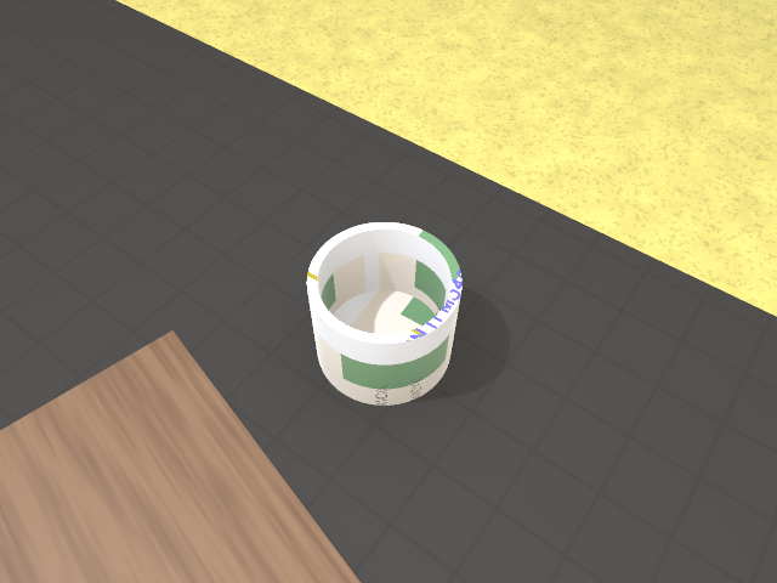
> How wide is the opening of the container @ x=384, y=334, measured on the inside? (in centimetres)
approx. 4.9 centimetres
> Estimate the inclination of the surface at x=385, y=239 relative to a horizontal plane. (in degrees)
approx. 90°
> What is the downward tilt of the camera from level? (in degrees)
approx. 53°
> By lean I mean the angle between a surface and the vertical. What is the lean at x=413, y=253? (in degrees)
approx. 0°
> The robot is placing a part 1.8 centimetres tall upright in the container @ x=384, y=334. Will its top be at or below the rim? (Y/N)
Y
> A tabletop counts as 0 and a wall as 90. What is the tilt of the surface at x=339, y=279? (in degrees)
approx. 90°
